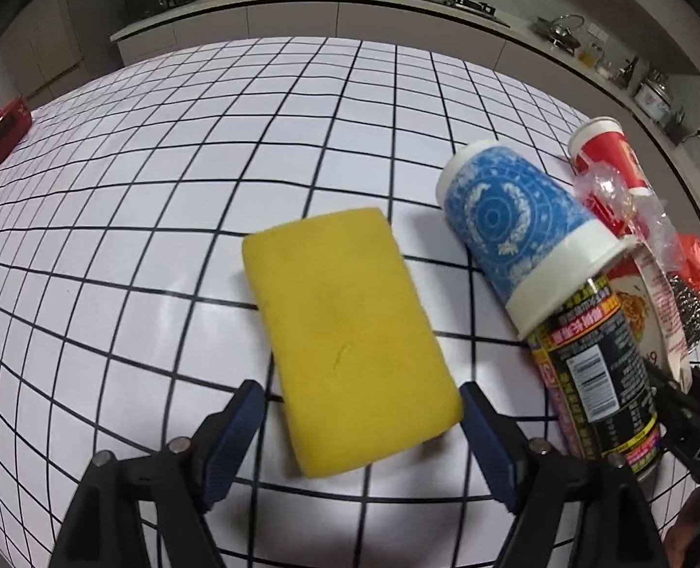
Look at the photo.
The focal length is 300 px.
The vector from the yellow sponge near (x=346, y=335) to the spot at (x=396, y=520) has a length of 88 millimeters.
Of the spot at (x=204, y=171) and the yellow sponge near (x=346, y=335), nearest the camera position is the yellow sponge near (x=346, y=335).
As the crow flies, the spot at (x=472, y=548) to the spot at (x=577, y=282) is 135 millimeters.
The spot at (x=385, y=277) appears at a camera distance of 124 millimeters.
